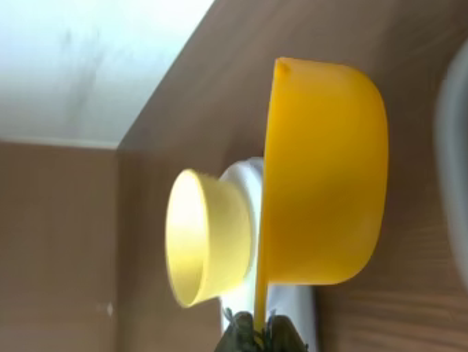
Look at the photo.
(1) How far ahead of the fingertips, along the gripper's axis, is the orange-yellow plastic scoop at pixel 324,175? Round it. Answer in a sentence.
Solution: To be level with the orange-yellow plastic scoop at pixel 324,175, the gripper must still advance 0.02 m.
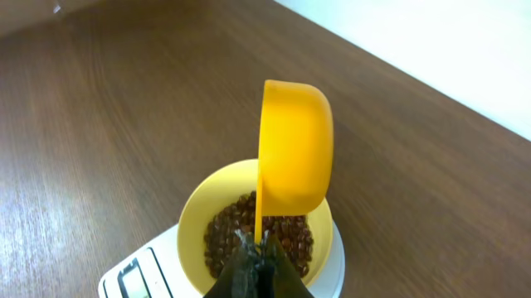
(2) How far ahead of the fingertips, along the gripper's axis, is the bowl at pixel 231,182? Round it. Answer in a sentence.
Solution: To be level with the bowl at pixel 231,182, the gripper must still advance 0.14 m.
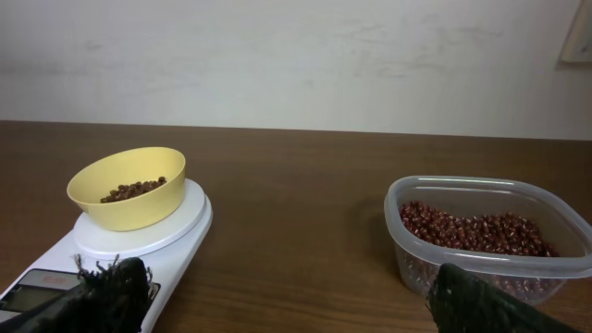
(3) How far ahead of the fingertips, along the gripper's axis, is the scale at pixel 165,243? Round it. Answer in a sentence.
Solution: To be level with the scale at pixel 165,243, the gripper must still advance 0.17 m.
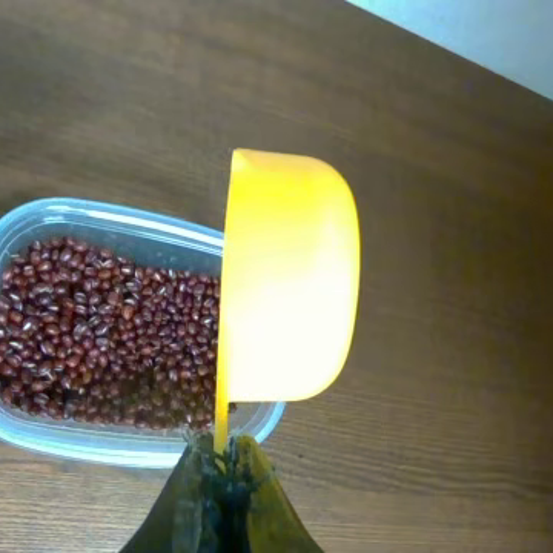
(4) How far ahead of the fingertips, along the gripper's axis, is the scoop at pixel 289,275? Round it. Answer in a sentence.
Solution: To be level with the scoop at pixel 289,275, the gripper must still advance 0.02 m.
